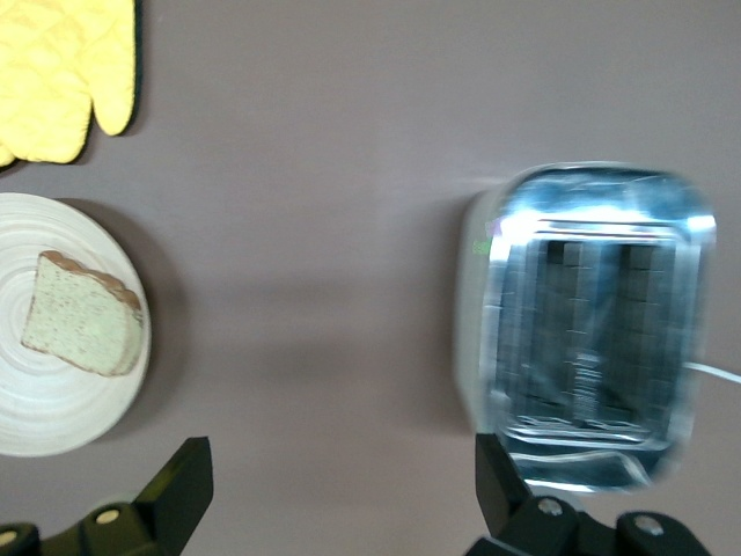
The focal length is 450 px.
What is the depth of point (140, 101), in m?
0.508
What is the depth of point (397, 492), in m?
0.538
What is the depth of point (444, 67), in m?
0.485
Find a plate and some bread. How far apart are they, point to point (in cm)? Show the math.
Plate: pixel (58, 405), depth ≈ 54.0 cm
Bread: pixel (83, 321), depth ≈ 49.1 cm
Gap in the image plane ≈ 12.5 cm
Depth gap = 54.0 - 49.1 = 4.9 cm
Straight-line distance = sqrt(gap in the image plane^2 + depth gap^2) = sqrt(12.5^2 + 4.9^2) = 13.4 cm
